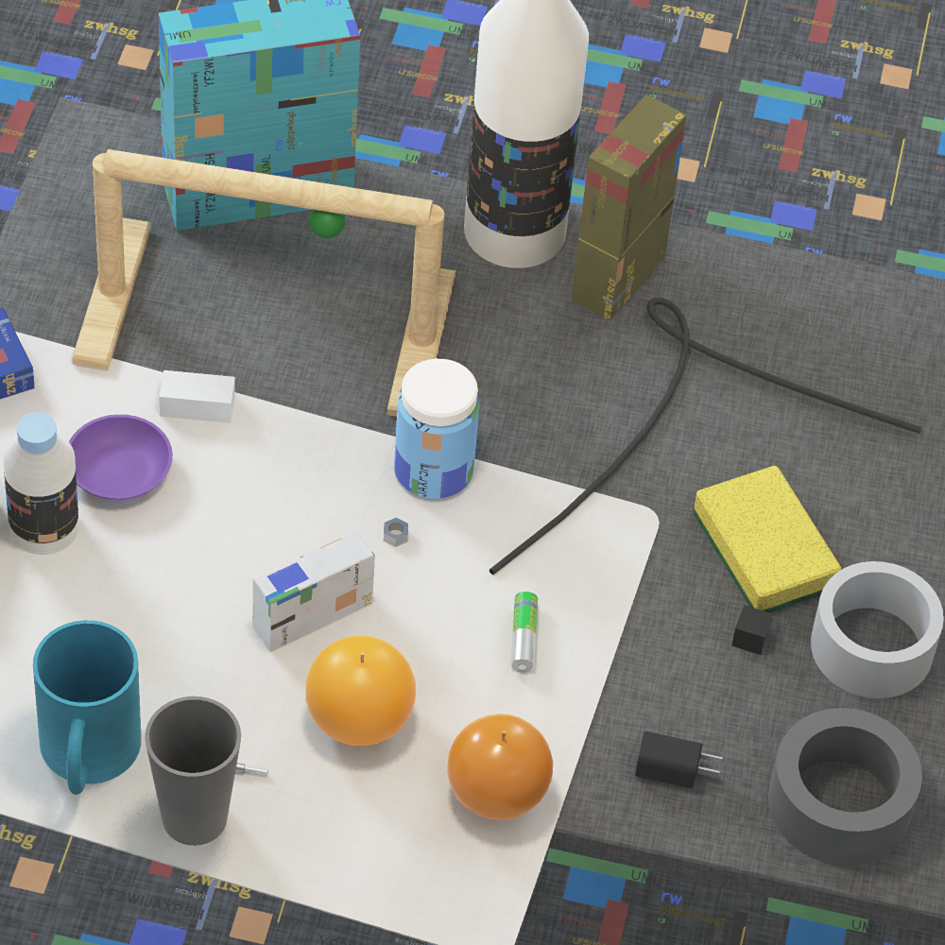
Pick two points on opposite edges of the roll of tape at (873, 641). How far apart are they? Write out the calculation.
Real size ≈ 10.7 cm
Edge pixels: (860, 695), (893, 564)
Apparent size = √((893 - 860)² + (695 - 564)²) = 135 px
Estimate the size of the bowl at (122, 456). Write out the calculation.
Real size ≈ 7.8 cm
Edge pixels: (75, 465), (171, 447)
Apparent size = √((171 - 75)² + (465 - 447)²) = 98 px
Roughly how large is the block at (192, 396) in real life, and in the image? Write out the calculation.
Real size ≈ 6.0 cm
Edge pixels: (160, 393), (233, 400)
Apparent size = √((233 - 160)² + (400 - 393)²) = 73 px
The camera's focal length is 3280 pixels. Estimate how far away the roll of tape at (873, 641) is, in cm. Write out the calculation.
Distance = focal length × real size / apparent size = 3280 × 10.7 / 135 = 260.0 cm
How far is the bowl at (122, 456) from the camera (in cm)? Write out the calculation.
Distance = focal length × real size / apparent size = 3280 × 7.8 / 98 = 261.1 cm
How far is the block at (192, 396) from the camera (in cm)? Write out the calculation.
Distance = focal length × real size / apparent size = 3280 × 6.0 / 73 = 269.6 cm
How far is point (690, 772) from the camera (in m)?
2.460
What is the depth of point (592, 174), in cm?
265.0
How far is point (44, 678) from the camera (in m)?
2.432
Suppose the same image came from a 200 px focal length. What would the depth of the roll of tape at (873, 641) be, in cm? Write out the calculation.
Distance = focal length × real size / apparent size = 200 × 10.7 / 135 = 15.9 cm
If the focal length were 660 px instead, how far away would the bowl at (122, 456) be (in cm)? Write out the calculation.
Distance = focal length × real size / apparent size = 660 × 7.8 / 98 = 52.5 cm
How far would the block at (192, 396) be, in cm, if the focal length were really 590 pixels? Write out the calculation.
Distance = focal length × real size / apparent size = 590 × 6.0 / 73 = 48.5 cm
